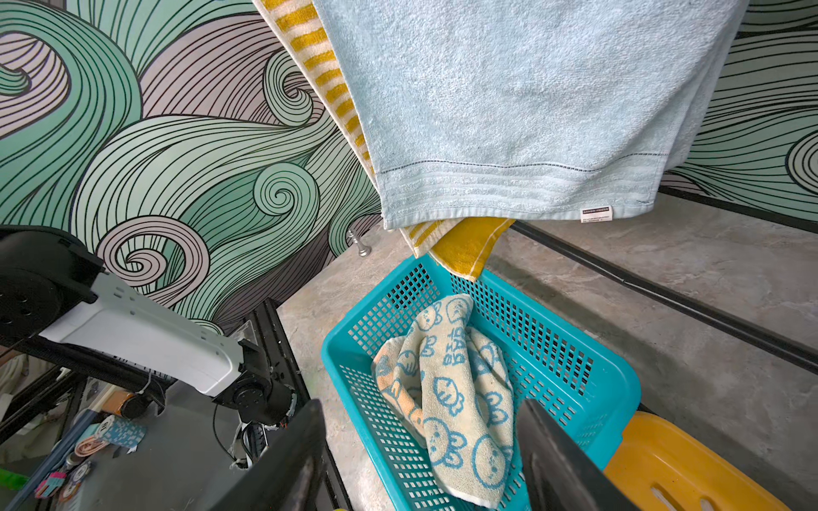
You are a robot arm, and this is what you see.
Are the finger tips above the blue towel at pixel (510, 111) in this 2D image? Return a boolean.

false

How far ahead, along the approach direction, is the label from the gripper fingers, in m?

0.237

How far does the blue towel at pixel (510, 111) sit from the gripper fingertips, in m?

0.257

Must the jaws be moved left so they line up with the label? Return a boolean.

false

